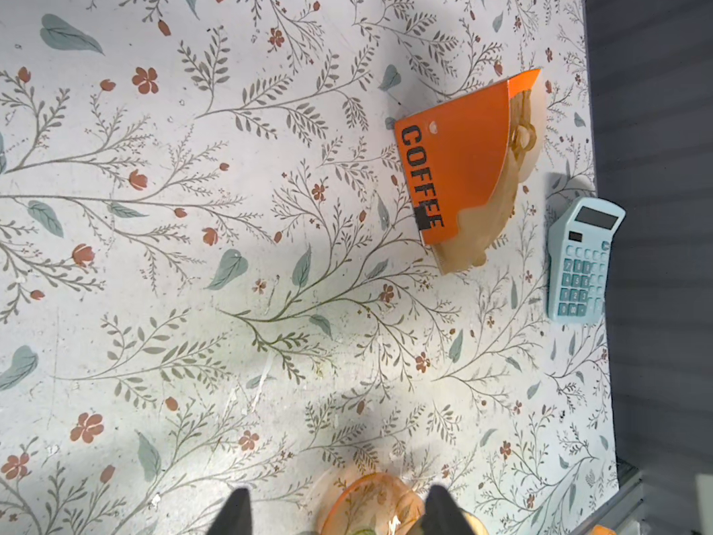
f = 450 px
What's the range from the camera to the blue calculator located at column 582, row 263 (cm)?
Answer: 58.2
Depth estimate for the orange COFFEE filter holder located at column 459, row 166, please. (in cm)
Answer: 37.5
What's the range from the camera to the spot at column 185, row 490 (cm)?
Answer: 29.3
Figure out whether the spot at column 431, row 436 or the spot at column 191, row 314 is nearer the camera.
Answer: spot at column 191, row 314
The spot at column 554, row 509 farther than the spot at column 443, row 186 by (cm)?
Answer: 17.2
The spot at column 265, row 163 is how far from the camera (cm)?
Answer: 33.3
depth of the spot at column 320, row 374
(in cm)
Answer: 36.1
